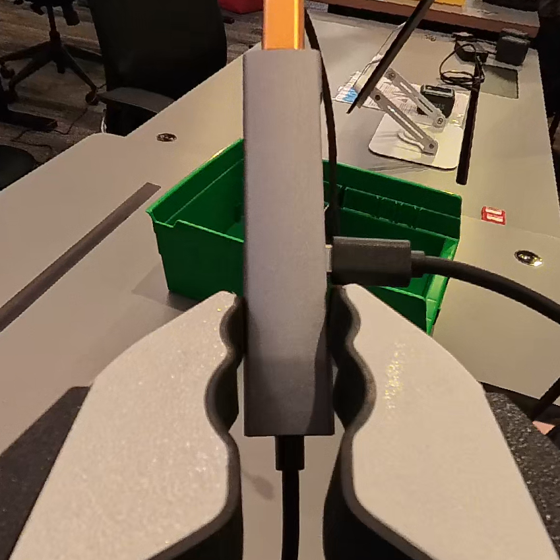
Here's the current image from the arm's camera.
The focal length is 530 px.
the spot at <4, 230> camera distance (millimetres) ... 662
the spot at <277, 404> camera distance (millimetres) ... 126
the spot at <43, 404> camera distance (millimetres) ... 456
the spot at <98, 148> camera distance (millimetres) ... 862
